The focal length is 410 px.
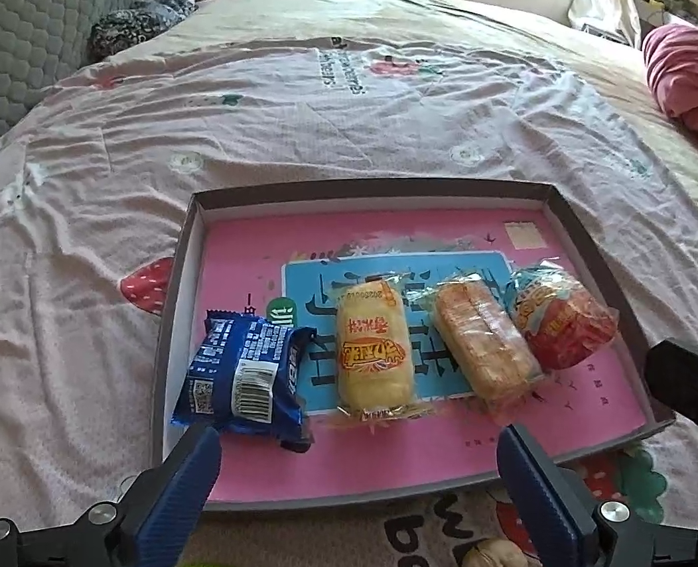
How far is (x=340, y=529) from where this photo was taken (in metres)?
0.18

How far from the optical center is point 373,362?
210mm

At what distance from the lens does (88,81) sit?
527mm

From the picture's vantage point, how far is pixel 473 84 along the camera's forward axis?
519 mm

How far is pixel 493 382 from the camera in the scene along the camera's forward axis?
0.21 m

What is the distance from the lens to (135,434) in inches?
8.09

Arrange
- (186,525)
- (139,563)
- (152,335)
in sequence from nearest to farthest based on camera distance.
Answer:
(139,563), (186,525), (152,335)

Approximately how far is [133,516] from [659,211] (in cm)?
51.4

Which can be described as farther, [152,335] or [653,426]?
[152,335]

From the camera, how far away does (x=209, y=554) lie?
16.6 centimetres

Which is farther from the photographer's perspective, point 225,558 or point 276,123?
point 276,123

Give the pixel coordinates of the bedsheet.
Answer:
(58, 275)

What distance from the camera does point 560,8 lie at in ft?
6.71

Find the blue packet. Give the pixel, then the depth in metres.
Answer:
(243, 378), 0.202 metres

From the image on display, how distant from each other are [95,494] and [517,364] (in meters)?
0.25

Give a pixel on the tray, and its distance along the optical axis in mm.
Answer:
[595,255], 276 mm

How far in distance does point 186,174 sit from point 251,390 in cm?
24.1

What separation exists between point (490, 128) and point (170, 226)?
13.76 inches

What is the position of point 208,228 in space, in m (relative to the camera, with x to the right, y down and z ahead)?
(-0.110, -0.044, 0.308)

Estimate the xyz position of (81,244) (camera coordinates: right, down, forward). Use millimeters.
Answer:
(-230, -38, 299)
